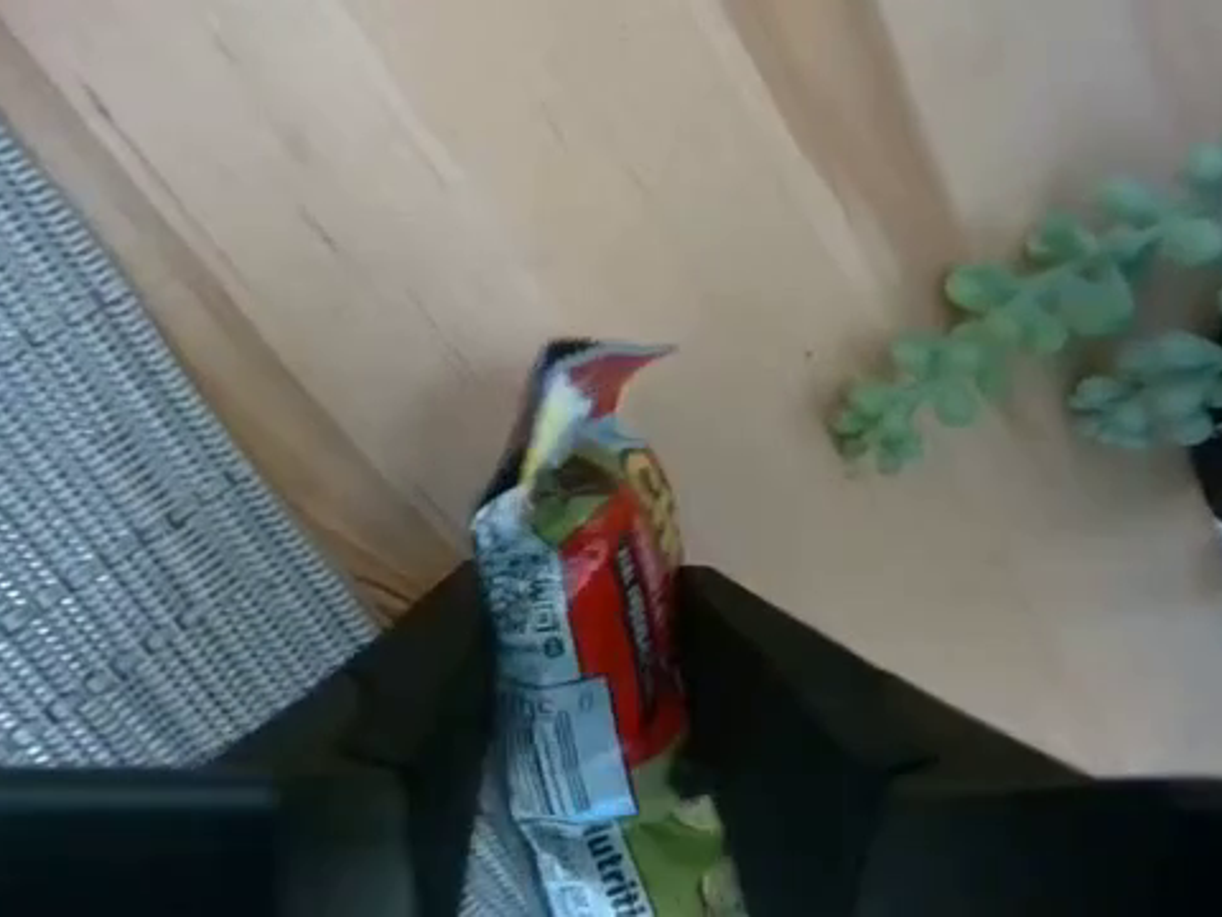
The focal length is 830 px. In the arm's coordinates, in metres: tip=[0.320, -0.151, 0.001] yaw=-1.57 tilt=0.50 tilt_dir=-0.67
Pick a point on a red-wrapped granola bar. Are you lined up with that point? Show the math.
Red-wrapped granola bar: at (581, 640)
Going straight down, the gripper lands at: (598, 610)
Gap right in the picture ≈ -0.011 m
Gap up in the picture ≈ -0.001 m
Picture right, in the arm's axes = (cos(yaw), sin(yaw)) = (cos(-1.57), sin(-1.57)) = (0.001, -1.000)
Picture up, in the arm's axes = (-sin(yaw), cos(yaw)) = (1.000, 0.001)
Move = gap right × picture right + gap up × picture up = -0.011 × (0.001, -1.000) + (-0.001) × (1.000, 0.001) = (-0.001, 0.011) m
Goal = tip + move = (0.320, -0.151) + (-0.001, 0.011) = (0.319, -0.140) m
Length of the move = √((-0.001)² + 0.011²) = 0.011 m
Lined up (within 0.02 m)? 0.011 < 0.02, so yes
